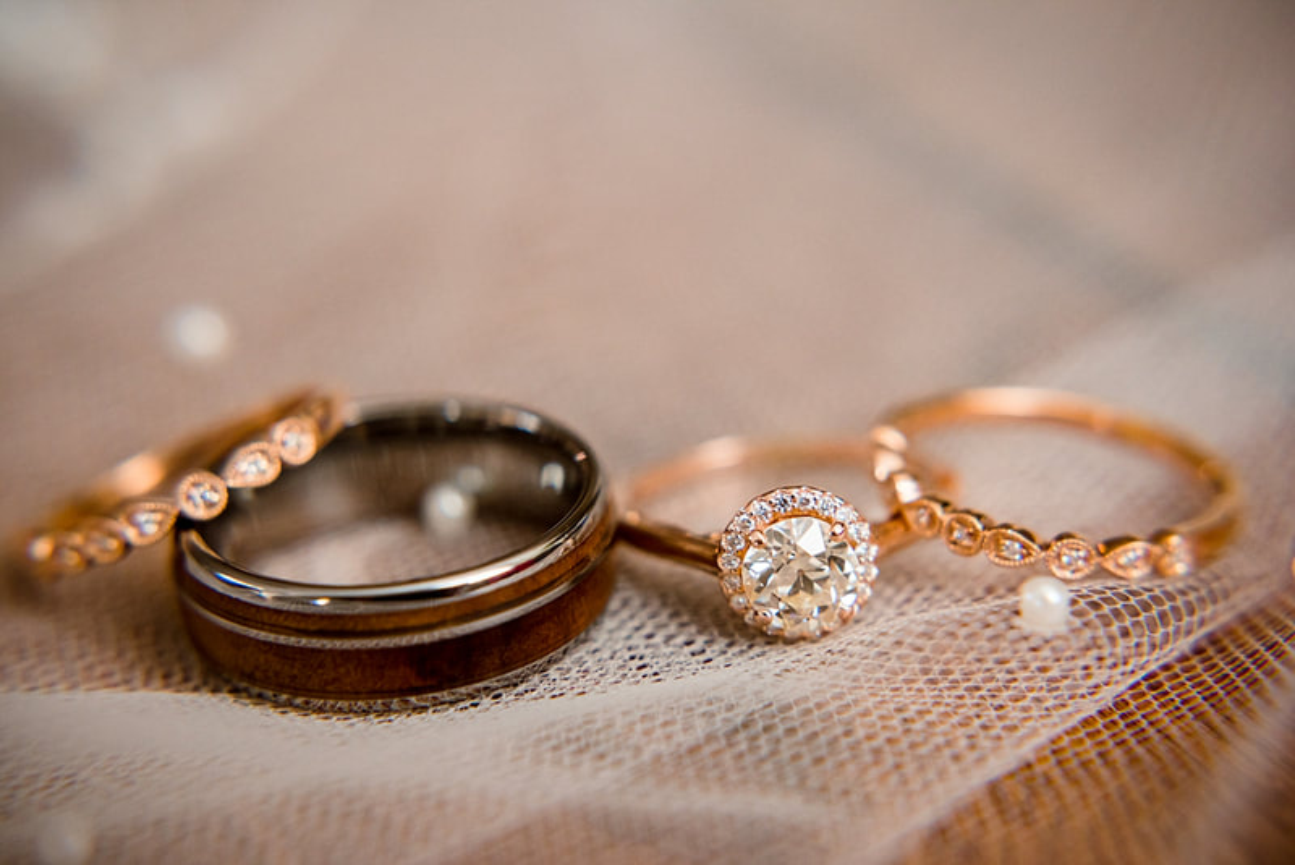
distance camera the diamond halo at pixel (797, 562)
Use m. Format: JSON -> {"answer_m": 0.080}
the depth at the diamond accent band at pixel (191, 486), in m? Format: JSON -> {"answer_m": 0.085}
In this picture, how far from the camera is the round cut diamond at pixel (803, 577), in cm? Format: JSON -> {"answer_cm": 8.1}
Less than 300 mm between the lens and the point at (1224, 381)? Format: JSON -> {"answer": true}
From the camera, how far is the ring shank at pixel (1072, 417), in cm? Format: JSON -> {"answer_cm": 10.5}
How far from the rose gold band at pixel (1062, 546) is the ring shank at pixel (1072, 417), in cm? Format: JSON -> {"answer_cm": 2.5}
